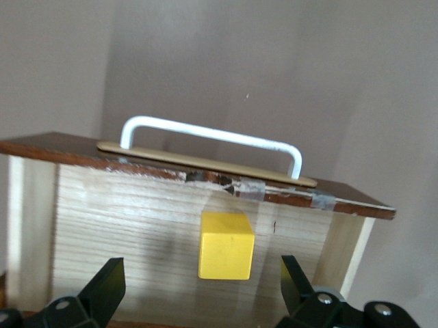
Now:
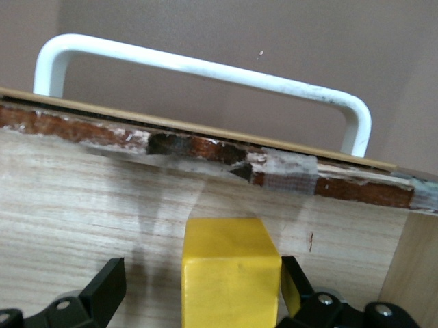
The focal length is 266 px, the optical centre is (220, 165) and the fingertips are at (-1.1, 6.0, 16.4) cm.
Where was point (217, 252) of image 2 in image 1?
[220, 230]
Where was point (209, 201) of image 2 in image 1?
[211, 202]
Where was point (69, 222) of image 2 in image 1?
[127, 215]
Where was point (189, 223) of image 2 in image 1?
[202, 214]
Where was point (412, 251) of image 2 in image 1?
[334, 232]
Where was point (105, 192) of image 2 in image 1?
[149, 197]
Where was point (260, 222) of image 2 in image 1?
[243, 215]
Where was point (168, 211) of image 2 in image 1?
[186, 208]
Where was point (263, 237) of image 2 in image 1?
[244, 224]
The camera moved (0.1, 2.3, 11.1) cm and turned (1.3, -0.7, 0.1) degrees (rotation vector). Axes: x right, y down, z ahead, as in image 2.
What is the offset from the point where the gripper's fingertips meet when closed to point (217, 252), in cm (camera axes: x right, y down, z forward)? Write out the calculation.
Same point in image 1: (220, 230)
Lens distortion: small, but the point shifts too little to triangulate reliably
Depth by eye ≈ 13.1 cm
Right of the camera = (x - centre x) * depth / focal length = (217 - 220) * 13.1 / 266 = -0.1 cm
Down from the camera = (y - centre y) * depth / focal length = (252 - 165) * 13.1 / 266 = 4.3 cm
Offset = (right, down, depth) - fingertips = (-0.1, 4.3, 13.1) - (-1.1, 6.0, 16.4) = (1.0, -1.7, -3.3) cm
Is that point where the fingertips would close? no
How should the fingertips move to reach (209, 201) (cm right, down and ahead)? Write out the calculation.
Same point in image 1: (211, 202)
Lens distortion: small
Corrected for the turn = (211, 202) rotated by (-1.3, 0.7, -0.1) degrees = (214, 208)
Disparity in y = 208 - 201 = 7 px, too small to triangulate
Depth by eye ≈ 16.9 cm
Right of the camera = (x - centre x) * depth / focal length = (209 - 220) * 16.9 / 266 = -0.7 cm
Down from the camera = (y - centre y) * depth / focal length = (201 - 165) * 16.9 / 266 = 2.3 cm
Offset = (right, down, depth) - fingertips = (-0.7, 2.3, 16.9) - (-1.1, 6.0, 16.4) = (0.4, -3.7, 0.5) cm
Is that point where the fingertips would close? no
